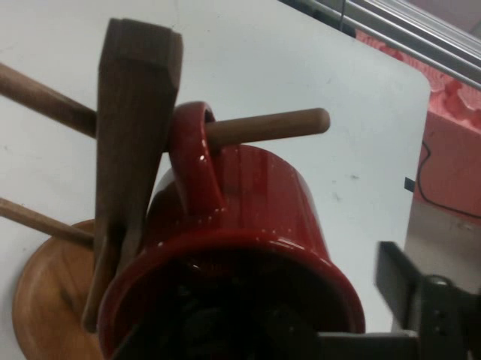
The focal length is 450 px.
the peg at <274, 126> major axis length: 41 mm
estimated depth of the wooden mug tree at <136, 112>: 138 mm
